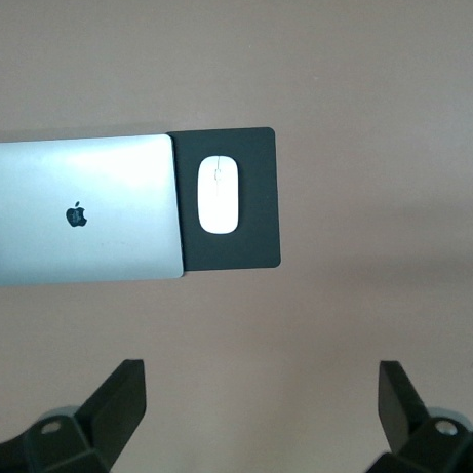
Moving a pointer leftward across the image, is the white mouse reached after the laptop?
No

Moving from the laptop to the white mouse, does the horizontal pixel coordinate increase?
Yes

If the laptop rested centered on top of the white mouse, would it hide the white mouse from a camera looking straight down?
Yes

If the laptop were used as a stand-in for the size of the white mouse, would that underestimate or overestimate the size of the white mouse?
Overestimate

